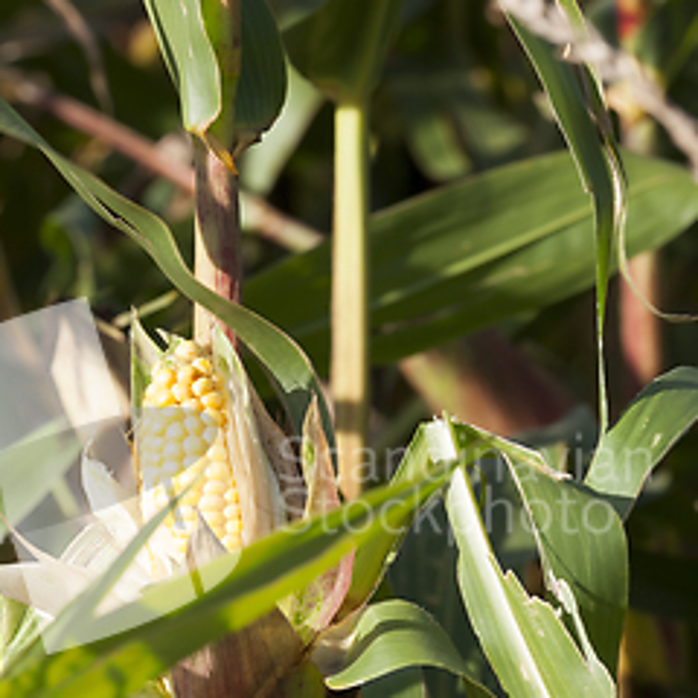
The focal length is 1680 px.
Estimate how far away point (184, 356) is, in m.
0.551
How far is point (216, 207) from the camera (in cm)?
56.4
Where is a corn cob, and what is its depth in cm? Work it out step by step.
Pixel: (187, 449)
Opposite edges: (178, 341), (184, 554)
Size in the image = √((184 − 178)² + (554 − 341)²) = 213 px
Real size ≈ 6.9 cm
Depth = focal length × real size / size in the image = 1680 × 6.9 / 213 = 54.4 cm
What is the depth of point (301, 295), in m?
0.779
